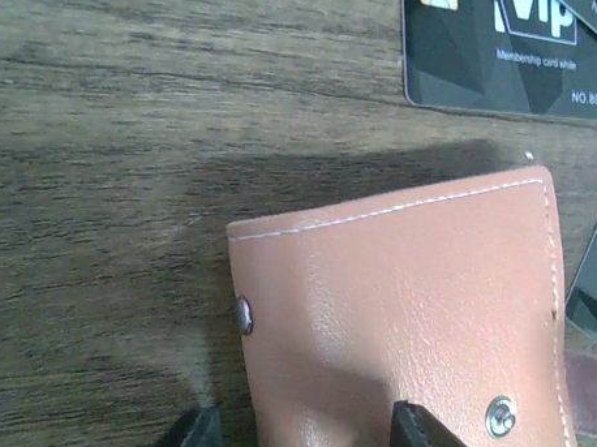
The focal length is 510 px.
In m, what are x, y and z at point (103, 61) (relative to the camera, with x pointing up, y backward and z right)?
(0.028, -0.090, -0.034)

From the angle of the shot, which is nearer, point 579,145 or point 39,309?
point 39,309

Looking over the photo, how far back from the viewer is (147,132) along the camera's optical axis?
0.09 meters

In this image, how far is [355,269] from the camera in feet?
0.30

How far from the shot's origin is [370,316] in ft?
0.31

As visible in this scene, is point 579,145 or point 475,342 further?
point 579,145

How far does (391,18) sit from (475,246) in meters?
0.05

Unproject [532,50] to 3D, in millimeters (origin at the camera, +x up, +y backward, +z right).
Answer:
(45, -133, 60)

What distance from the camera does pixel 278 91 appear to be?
104 mm

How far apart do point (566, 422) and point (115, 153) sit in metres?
0.12

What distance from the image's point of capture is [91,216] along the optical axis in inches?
3.50

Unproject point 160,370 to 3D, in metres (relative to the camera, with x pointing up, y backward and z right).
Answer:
(-0.027, -0.093, -0.025)

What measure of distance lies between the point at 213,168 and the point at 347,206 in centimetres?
2.7

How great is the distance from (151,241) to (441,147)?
7.0cm

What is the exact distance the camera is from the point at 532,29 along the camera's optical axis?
0.13 meters

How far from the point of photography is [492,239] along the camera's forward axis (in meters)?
0.11

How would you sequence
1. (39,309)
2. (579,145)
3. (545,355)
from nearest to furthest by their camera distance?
(39,309), (545,355), (579,145)

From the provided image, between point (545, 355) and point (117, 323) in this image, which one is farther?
point (545, 355)

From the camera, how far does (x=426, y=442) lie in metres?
0.07

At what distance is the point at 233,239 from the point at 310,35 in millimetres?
48

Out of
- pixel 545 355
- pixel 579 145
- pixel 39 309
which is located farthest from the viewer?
pixel 579 145

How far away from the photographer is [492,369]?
10.6 centimetres

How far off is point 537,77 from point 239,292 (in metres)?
0.10
